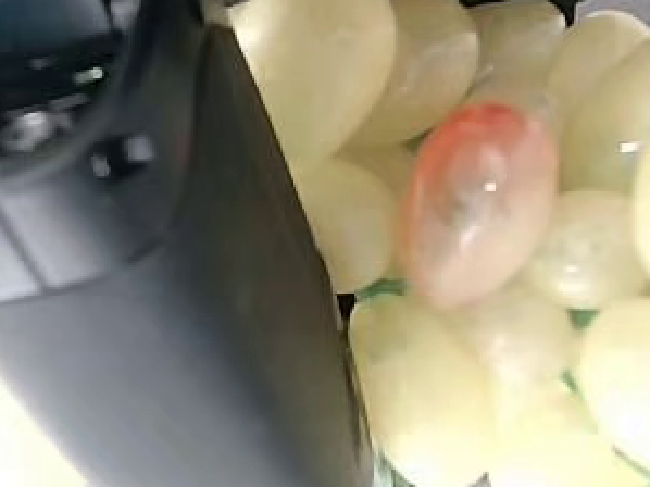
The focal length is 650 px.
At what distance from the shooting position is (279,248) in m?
0.07

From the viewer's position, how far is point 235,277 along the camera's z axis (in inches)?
2.52

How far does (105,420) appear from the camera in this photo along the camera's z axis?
70 millimetres

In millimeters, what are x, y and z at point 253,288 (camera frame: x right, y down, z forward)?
(-7, 4, 67)

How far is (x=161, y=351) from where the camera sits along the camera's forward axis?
0.209ft

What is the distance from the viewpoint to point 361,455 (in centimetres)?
9.5

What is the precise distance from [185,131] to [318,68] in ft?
0.11

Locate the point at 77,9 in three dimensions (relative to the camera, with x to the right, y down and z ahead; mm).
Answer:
(-21, -20, 56)

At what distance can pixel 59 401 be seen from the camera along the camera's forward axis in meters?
0.07

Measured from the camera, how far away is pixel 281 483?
8.1cm

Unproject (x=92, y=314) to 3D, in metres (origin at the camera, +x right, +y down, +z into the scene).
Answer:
(-0.020, 0.006, 0.059)

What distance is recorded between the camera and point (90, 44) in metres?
0.06

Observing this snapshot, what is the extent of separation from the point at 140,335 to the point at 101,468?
0.02 meters

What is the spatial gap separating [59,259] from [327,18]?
4.6 centimetres

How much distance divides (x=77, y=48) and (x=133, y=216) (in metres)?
0.01

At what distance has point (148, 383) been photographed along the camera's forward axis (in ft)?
0.22
